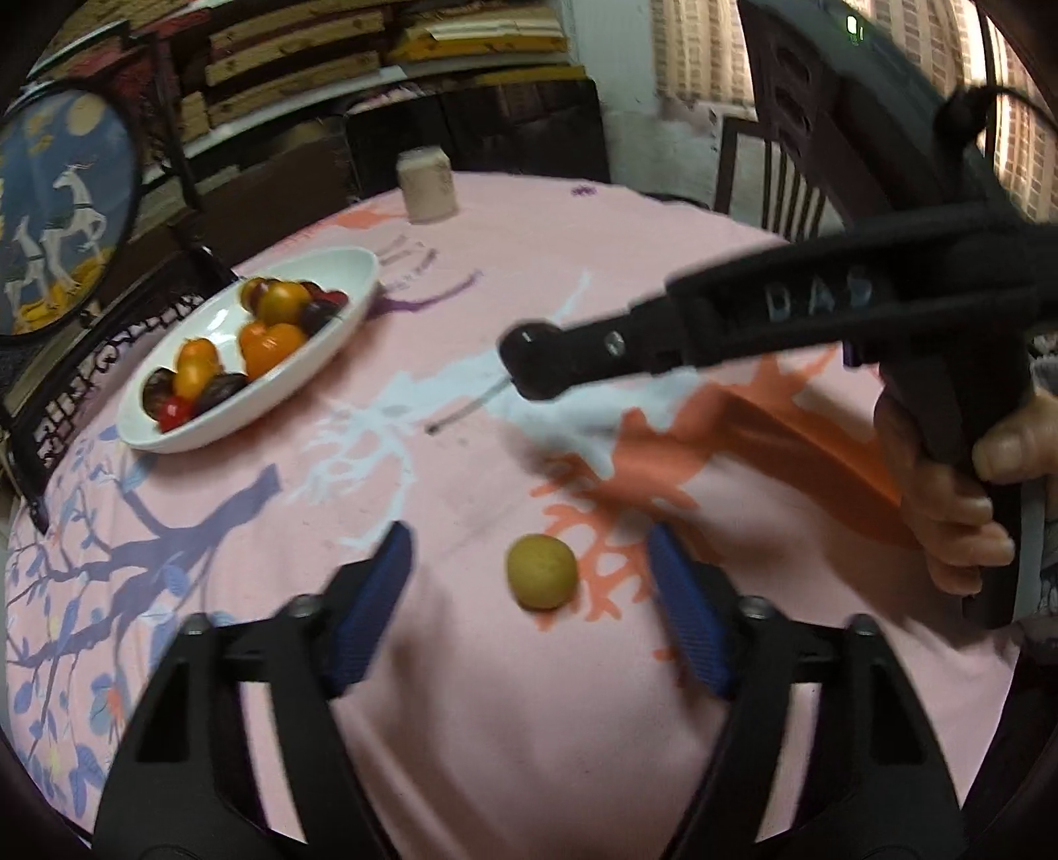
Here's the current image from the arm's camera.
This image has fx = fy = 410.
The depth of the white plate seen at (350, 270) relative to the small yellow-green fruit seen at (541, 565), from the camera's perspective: farther.
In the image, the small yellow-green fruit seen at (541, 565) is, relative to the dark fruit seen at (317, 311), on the right.
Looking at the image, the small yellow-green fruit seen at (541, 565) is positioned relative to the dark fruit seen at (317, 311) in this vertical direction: down.
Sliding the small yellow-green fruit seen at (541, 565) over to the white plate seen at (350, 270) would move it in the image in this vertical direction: up.
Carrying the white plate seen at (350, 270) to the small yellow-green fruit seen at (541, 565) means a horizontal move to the right in the frame.
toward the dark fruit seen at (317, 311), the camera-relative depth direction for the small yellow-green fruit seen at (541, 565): farther
